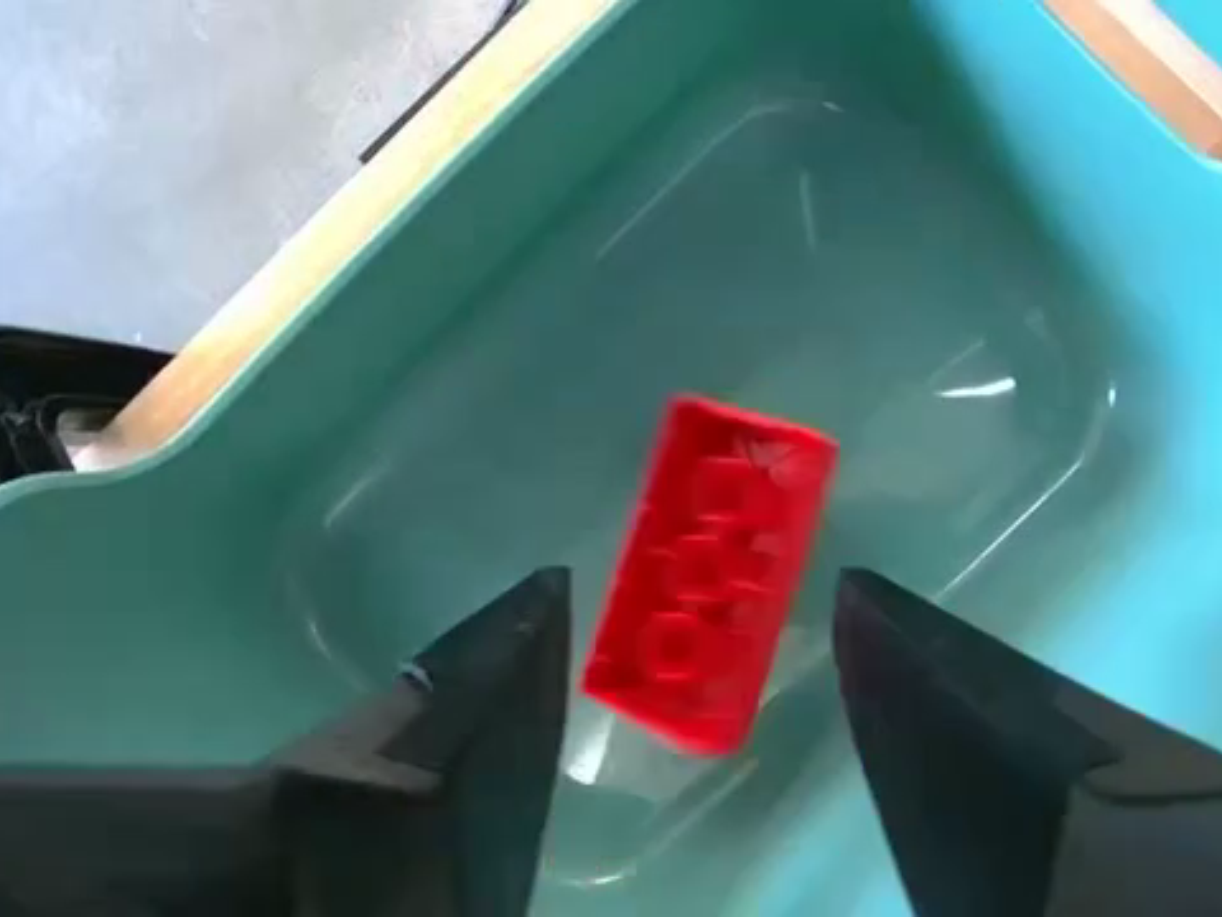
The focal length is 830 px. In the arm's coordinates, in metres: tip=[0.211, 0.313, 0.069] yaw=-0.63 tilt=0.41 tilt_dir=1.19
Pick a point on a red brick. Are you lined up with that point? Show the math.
Red brick: at (709, 574)
Going straight down, the gripper lands at: (722, 588)
Gap right in the image ≈ -0.002 m
Gap up in the image ≈ 0.002 m
Image right, in the arm's axes = (cos(yaw), sin(yaw)) = (cos(-0.63), sin(-0.63)) = (0.808, -0.589)
Image up, in the arm's axes = (-sin(yaw), cos(yaw)) = (0.589, 0.808)
Move = gap right × image right + gap up × image up = -0.002 × (0.808, -0.589) + 0.002 × (0.589, 0.808) = (0.000, 0.003) m
New position = tip + move = (0.211, 0.313) + (0.000, 0.003) = (0.211, 0.316) m
Distance to move = √(0.000² + 0.003²) = 0.003 m
Lined up (within 0.02 m)? 0.003 < 0.02, so yes
